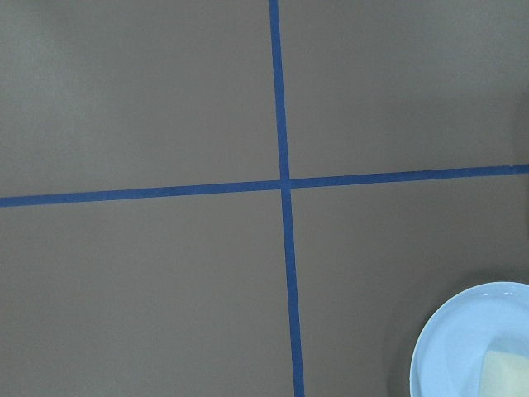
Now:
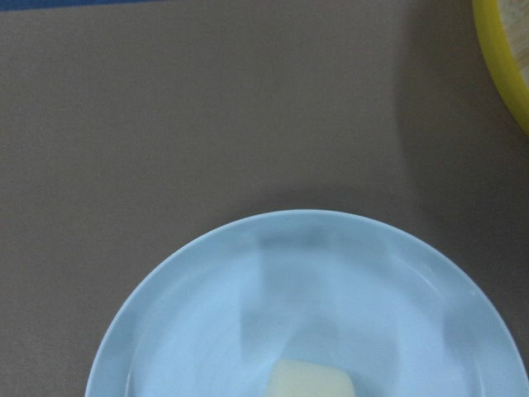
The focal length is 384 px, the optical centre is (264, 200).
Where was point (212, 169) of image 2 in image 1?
[444, 261]
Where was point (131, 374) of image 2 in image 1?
[419, 360]
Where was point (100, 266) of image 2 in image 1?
[395, 309]
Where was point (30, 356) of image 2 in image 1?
[363, 354]
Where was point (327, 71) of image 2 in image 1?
[495, 214]
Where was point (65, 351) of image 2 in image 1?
[380, 351]
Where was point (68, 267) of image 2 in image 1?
[379, 309]
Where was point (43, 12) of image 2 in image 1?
[358, 187]
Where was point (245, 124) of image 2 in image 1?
[459, 239]
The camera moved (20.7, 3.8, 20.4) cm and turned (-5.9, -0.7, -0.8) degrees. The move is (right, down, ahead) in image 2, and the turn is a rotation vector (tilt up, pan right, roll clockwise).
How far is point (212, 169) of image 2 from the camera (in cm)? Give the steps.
Match in image 1: (444, 261)
Lens distortion: small
Corrected for the turn = (444, 261) rotated by (5.9, 0.7, 0.8) degrees = (447, 224)
Parallax in x = 447 − 212 = 235 px
Pixels from centre = 447 − 264 = 183 px
Depth = (focal length × move right − pixels from centre × move ahead) ÷ parallax = (384 × 20.7 − 183 × 20.4) ÷ 235 = (7948.8 − 3733.2) ÷ 235 = 4215.6 ÷ 235 = 17.9 cm
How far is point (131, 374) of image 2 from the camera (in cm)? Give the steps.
Match in image 1: (419, 360)
Lens distortion: small
Corrected for the turn = (419, 360) rotated by (5.9, 0.7, 0.8) degrees = (417, 318)
Parallax in x = 417 − 131 = 286 px
Pixels from centre = 417 − 264 = 153 px
Depth = (focal length × move right − pixels from centre × move ahead) ÷ parallax = (384 × 20.7 − 153 × 20.4) ÷ 286 = (7948.8 − 3121.2) ÷ 286 = 4827.6 ÷ 286 = 16.9 cm
